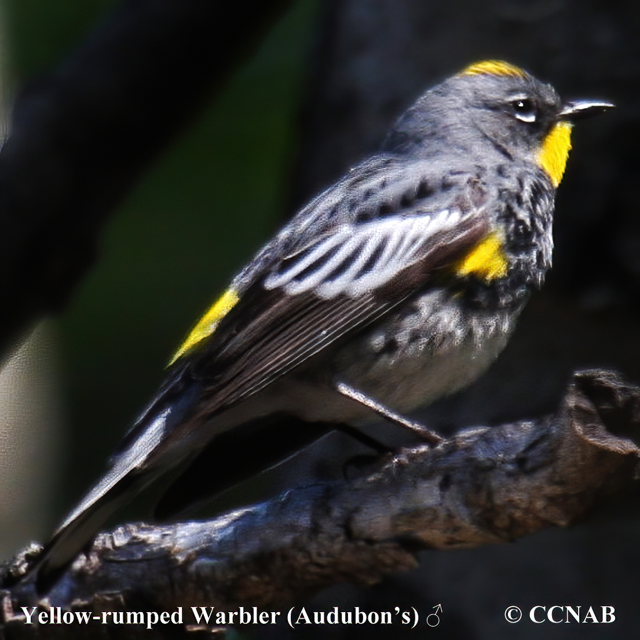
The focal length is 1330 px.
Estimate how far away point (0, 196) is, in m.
0.28
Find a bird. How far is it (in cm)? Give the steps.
Position in the image: (357, 297)
Edge pixels: (39, 589), (599, 101)
Span in pixels = √((599 - 39)² + (589 - 101)²) = 743 px
Real span ≈ 12.3 cm
Depth = focal length · real span / span in pixels = 1330 · 12.3 / 743 = 22.0 cm
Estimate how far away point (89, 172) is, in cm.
29.7
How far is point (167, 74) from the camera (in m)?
0.30
